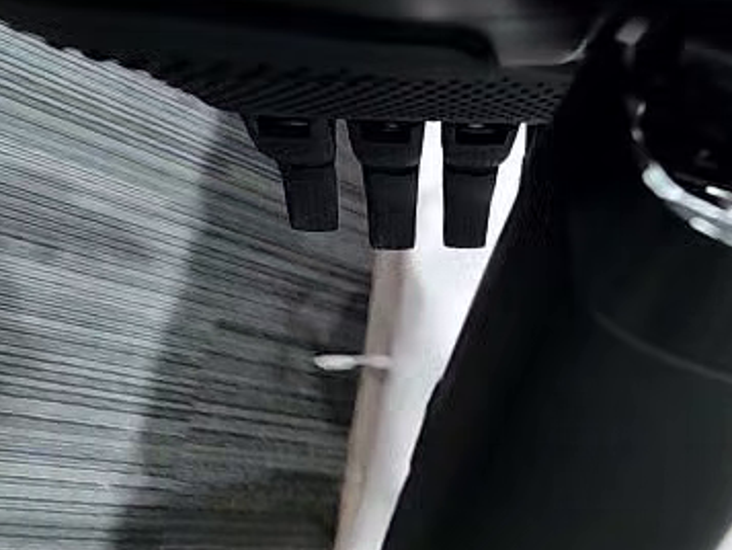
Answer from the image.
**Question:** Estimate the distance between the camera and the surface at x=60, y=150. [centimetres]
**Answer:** 63.3 cm

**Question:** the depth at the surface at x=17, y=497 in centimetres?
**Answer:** 58.5 cm

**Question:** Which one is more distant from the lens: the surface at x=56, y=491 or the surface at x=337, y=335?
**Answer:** the surface at x=337, y=335

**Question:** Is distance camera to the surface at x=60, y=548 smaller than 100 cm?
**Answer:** yes

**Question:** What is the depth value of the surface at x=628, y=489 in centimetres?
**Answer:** 6.2 cm

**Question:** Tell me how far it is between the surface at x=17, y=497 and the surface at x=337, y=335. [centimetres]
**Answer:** 33.5 cm

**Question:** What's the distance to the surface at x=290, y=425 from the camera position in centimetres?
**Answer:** 71.8 cm

